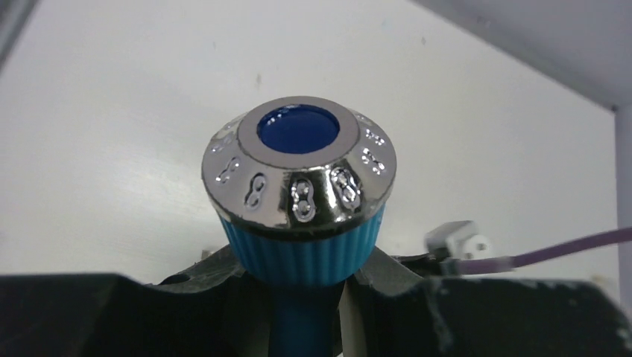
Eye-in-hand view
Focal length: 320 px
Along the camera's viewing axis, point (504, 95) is 643 mm out.
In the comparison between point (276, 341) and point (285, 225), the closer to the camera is point (285, 225).
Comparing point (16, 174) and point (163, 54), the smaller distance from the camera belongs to point (16, 174).
